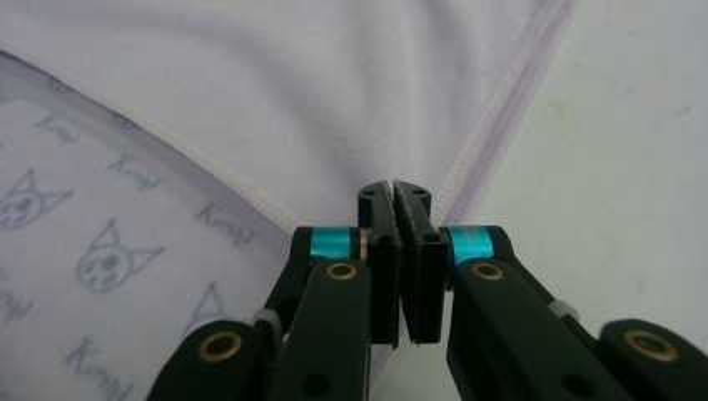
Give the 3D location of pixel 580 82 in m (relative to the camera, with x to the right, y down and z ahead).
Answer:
(0.110, -0.058, 0.174)

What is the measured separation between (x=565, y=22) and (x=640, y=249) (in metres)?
0.137

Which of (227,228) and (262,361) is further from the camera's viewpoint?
(227,228)

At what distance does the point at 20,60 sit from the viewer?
0.202m

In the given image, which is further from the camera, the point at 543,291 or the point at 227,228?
the point at 227,228

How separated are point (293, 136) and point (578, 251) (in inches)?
4.77

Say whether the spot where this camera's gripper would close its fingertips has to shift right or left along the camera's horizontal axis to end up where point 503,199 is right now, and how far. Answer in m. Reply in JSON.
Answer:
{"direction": "right", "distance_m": 0.050}

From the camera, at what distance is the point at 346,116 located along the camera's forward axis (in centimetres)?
16.0

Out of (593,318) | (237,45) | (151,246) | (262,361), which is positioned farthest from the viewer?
(237,45)

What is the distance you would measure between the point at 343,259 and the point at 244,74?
140 mm

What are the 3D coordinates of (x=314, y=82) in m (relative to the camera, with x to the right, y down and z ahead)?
(-0.018, -0.056, 0.171)

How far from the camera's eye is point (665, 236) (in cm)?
13.2

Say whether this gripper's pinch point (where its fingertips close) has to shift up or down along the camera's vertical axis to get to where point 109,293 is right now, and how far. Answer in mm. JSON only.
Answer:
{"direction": "down", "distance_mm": 25}

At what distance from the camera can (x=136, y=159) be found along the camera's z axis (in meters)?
0.162

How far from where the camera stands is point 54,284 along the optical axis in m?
0.132

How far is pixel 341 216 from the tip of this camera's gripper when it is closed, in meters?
0.021

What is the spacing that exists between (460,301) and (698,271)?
113 millimetres

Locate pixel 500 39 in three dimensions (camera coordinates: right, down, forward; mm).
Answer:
(78, -86, 191)

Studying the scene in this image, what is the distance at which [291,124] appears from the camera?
16.3 cm

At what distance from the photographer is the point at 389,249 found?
80mm

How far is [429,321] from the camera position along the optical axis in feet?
0.262

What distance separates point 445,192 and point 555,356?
8.6 centimetres

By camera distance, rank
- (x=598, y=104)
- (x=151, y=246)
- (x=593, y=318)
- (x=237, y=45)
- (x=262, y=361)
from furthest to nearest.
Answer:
1. (x=237, y=45)
2. (x=598, y=104)
3. (x=151, y=246)
4. (x=593, y=318)
5. (x=262, y=361)

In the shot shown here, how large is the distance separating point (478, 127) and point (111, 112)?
0.582 feet

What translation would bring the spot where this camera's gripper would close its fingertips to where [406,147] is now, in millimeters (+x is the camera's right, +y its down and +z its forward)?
(13, -30, 32)

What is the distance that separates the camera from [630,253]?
0.129m
